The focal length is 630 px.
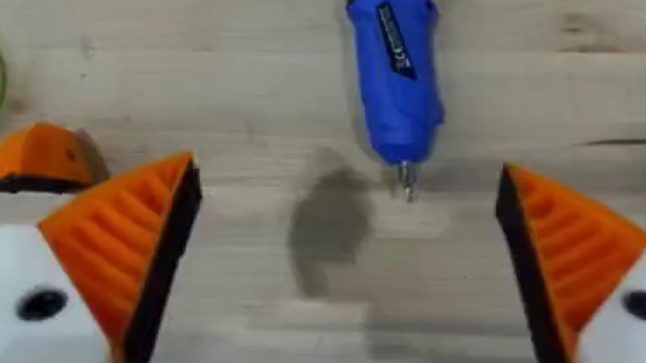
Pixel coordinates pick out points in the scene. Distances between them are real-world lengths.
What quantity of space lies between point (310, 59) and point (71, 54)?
16.7cm

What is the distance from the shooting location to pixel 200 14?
0.429 meters

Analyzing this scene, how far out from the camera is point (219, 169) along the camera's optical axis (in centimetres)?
42.2

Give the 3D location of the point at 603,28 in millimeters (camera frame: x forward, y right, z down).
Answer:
(407, 186, -102)

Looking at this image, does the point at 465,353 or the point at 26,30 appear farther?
the point at 26,30

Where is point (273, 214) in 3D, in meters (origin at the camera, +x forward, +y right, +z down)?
(0.418, -0.033, 0.021)

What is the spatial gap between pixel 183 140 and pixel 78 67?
9.1cm

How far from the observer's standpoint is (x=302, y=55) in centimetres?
42.2

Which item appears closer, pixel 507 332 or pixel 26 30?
pixel 507 332

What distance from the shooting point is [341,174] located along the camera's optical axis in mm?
416

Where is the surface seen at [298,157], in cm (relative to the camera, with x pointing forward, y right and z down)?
(41.8, -1.6, -1.6)

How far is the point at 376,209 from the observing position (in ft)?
1.353

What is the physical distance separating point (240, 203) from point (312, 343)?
101 millimetres

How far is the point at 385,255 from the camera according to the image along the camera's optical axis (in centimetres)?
41.0

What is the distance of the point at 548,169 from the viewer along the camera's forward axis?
1.328ft

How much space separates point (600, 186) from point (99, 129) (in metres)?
0.333

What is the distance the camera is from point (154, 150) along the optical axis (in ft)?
1.399

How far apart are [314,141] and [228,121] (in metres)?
0.060

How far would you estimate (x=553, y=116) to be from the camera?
0.407 meters

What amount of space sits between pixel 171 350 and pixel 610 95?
0.329 meters
